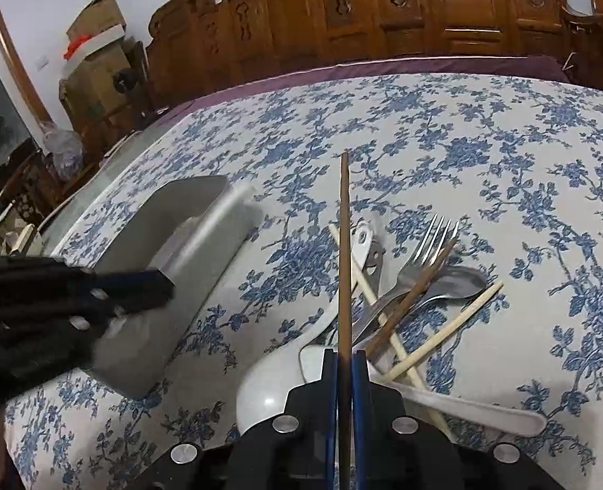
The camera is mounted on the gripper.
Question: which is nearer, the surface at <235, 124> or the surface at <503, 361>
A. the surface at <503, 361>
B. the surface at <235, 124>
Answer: A

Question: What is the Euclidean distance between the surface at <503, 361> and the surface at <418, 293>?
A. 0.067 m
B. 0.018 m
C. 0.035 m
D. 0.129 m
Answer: A

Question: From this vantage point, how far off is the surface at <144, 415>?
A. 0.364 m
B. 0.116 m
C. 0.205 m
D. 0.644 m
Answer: C

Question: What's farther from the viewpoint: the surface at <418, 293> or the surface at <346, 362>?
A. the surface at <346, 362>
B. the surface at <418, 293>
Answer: B

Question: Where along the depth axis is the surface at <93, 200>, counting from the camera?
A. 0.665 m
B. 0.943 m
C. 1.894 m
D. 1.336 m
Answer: A

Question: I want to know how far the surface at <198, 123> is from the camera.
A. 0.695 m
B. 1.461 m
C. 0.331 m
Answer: A

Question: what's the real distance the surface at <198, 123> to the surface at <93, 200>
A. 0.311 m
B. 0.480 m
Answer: A

